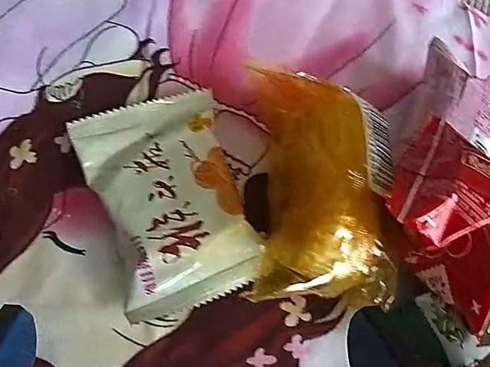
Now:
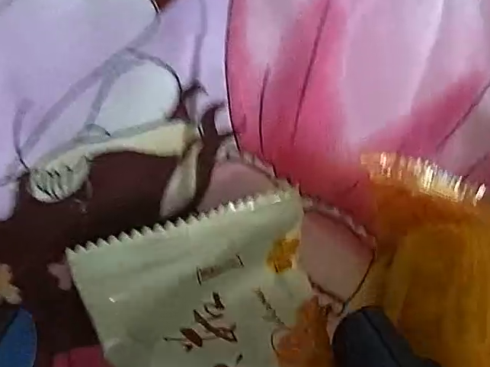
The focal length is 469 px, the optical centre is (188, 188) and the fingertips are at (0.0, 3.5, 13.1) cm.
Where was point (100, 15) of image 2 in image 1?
[90, 2]
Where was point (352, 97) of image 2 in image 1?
[256, 47]
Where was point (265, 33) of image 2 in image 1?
[195, 10]
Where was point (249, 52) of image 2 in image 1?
[184, 21]
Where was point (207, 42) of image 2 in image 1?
[156, 16]
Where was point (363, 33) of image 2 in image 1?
[267, 10]
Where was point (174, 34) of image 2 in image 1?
[135, 12]
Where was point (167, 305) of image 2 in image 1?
[126, 150]
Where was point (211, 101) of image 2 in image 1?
[158, 48]
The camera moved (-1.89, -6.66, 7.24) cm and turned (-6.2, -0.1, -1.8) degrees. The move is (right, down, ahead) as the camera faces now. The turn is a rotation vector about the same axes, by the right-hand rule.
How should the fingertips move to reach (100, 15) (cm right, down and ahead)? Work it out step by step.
In image 1: (90, 2)
Lens distortion: too large to triangulate
Estimated depth: about 14.2 cm
Right of the camera: about -2.8 cm
Down from the camera: about -5.6 cm
From the fingertips = (right, down, depth) - fingertips = (-2.8, -5.6, 14.2) - (0.0, 3.5, 13.1) = (-2.8, -9.1, 1.1) cm
Between the fingers? no
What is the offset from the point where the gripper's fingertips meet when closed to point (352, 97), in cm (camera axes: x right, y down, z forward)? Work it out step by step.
In image 1: (256, 47)
Lens distortion: significant, but it mostly cancels in the depth
With the camera's turn undone = (256, 47) rotated by (6.2, 0.1, 1.8) degrees = (265, -8)
Parallax in y = -8 - 97 = -105 px
Pixels from centre = -8 - 188 = -196 px
Depth = (focal length * move down - pixels from centre * move ahead) / parallax = (469 * (-6.66) - (-196) * 7.24) / (-105) = (-3123.54 - (-1419.04)) / (-105) = -1704.5 / (-105) = 16.2 cm
Right of the camera: about 6.0 cm
Down from the camera: about -3.4 cm
From the fingertips = (right, down, depth) - fingertips = (6.0, -3.4, 16.2) - (0.0, 3.5, 13.1) = (6.0, -6.9, 3.1) cm
Between the fingers? no
